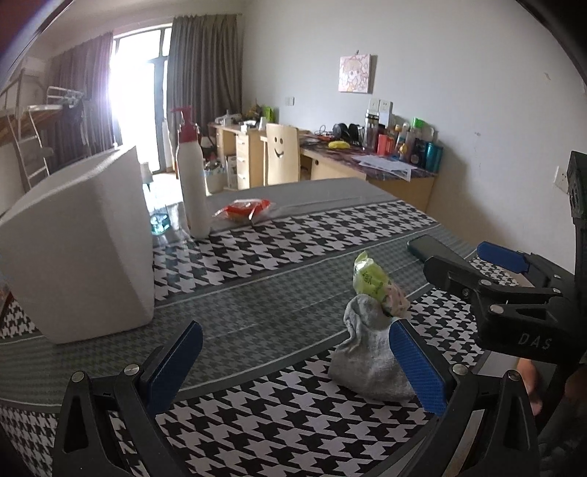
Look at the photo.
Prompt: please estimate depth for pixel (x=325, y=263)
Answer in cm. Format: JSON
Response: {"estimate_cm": 29.6}

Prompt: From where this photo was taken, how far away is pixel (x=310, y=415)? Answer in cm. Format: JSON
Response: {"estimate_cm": 14.4}

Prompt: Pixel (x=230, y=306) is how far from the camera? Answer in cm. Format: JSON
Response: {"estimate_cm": 23.0}

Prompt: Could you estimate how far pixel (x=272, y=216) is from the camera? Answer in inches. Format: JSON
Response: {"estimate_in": 15.5}

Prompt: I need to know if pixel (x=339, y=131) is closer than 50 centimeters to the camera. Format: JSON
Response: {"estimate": false}

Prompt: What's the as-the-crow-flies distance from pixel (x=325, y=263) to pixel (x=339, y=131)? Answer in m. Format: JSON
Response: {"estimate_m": 1.173}

